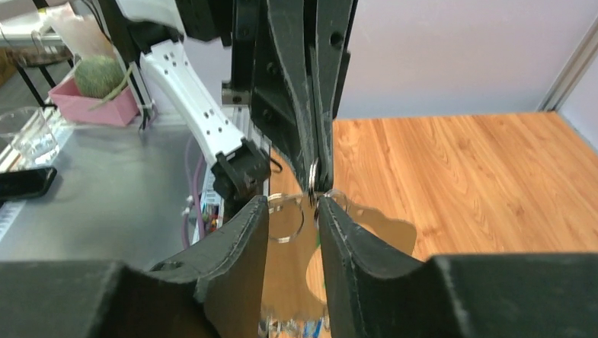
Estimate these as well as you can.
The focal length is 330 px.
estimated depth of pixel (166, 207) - 24.0 in
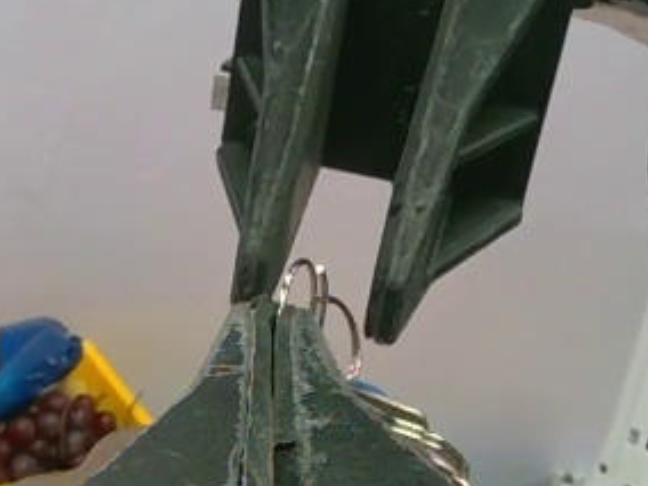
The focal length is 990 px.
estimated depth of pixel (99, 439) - 31.7 in
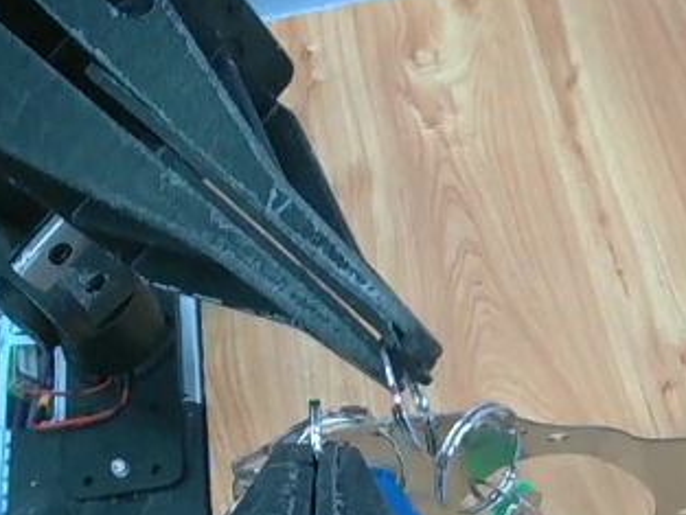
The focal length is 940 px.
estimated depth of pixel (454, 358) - 21.2 in
